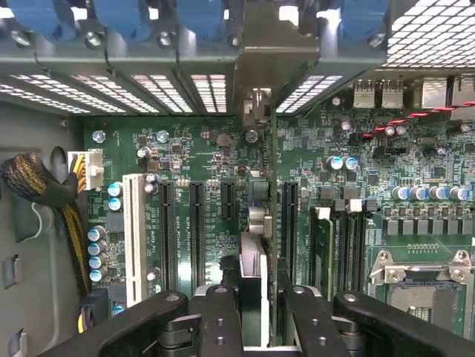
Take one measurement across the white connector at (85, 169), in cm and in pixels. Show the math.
Real span ~ 2.2 cm
Endpoints: (85, 152), (85, 190)
Span in pixels = 190 - 152 = 38 px
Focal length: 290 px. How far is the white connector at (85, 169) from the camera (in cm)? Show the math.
Depth = focal length * real span / span in pixels = 290 * 2.2 / 38 = 16.8 cm
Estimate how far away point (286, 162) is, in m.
0.195
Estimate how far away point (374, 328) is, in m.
0.092
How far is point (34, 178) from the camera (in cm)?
12.6
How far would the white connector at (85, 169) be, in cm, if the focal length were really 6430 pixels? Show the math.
Depth = focal length * real span / span in pixels = 6430 * 2.2 / 38 = 372.3 cm
